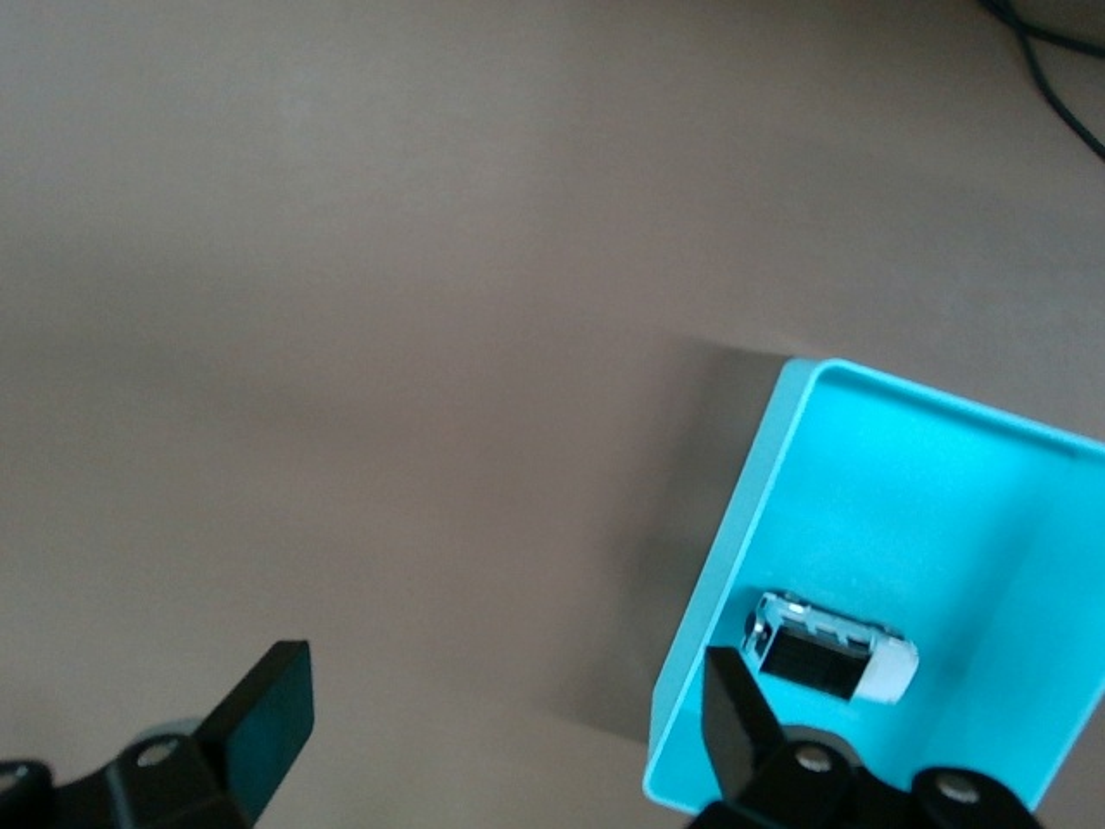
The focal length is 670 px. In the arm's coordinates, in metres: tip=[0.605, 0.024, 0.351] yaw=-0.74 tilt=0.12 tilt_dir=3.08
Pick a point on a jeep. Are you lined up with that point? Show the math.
Jeep: at (829, 648)
Going straight down, the gripper lands at: (578, 414)
Error right in the picture ≈ 0.178 m
Error up in the picture ≈ -0.157 m
Picture right, in the arm's axes = (cos(yaw), sin(yaw)) = (cos(-0.74), sin(-0.74)) = (0.738, -0.674)
Picture up, in the arm's axes = (-sin(yaw), cos(yaw)) = (0.674, 0.738)
Move = error right * picture right + error up * picture up = 0.178 * (0.738, -0.674) + (-0.157) * (0.674, 0.738) = (0.026, -0.236) m
Target = tip + move = (0.605, 0.024) + (0.026, -0.236) = (0.631, -0.212) m
Distance to move = sqrt(0.026^2 + (-0.236)^2) = 0.237 m
Lined up (within 0.02 m)? 0.237 >= 0.02, so no
